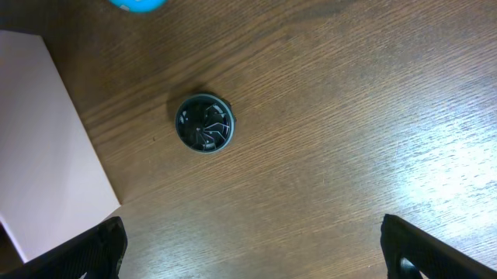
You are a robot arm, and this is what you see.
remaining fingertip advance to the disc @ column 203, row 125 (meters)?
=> 0.131 meters.
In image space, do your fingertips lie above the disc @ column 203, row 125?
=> No.
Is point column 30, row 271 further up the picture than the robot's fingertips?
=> No.
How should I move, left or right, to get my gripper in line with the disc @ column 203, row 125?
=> Left.
